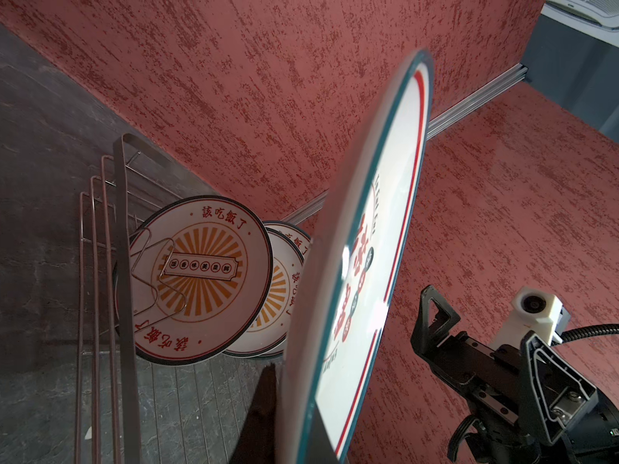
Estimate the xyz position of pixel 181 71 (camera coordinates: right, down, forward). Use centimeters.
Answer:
(-24.3, -28.3, 46.7)

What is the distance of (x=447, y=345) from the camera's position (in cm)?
33.5

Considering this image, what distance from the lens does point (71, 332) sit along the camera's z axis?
224 mm

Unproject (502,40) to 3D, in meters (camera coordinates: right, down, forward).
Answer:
(0.510, -0.480, 0.753)

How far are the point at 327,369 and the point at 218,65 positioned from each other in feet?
1.781

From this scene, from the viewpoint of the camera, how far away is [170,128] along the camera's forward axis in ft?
1.775

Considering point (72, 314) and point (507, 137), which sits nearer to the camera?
point (72, 314)

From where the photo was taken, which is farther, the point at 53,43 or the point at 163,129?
the point at 163,129

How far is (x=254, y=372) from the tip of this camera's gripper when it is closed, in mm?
418

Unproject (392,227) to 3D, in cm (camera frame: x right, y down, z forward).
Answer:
(5.8, -0.3, 19.4)

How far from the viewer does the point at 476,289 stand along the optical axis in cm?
73.9

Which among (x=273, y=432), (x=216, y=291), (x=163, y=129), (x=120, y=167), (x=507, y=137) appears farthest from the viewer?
(x=507, y=137)

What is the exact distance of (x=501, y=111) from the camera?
0.876 m

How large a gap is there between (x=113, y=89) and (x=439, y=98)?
2.809 ft

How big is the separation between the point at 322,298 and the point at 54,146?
417mm

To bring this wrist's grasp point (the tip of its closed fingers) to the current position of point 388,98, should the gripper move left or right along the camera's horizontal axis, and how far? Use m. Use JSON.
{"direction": "right", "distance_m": 0.034}

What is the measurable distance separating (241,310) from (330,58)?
544 millimetres

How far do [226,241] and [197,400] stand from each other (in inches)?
7.69

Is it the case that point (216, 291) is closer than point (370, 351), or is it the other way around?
point (370, 351)

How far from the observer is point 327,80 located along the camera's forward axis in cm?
61.3

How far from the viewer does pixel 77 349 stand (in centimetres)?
22.1

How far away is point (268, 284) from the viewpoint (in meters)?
0.264

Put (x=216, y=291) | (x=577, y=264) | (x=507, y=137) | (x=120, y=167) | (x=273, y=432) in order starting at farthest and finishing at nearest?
(x=507, y=137) > (x=577, y=264) > (x=216, y=291) > (x=120, y=167) > (x=273, y=432)

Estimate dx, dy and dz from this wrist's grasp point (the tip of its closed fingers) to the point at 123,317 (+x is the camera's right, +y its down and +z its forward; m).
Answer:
(-0.115, 0.004, 0.071)

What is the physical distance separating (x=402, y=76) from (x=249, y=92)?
0.546 metres

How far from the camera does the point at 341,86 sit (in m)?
0.642

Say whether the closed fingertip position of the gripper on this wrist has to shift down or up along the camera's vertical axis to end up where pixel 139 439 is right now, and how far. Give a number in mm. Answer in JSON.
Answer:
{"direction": "down", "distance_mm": 58}
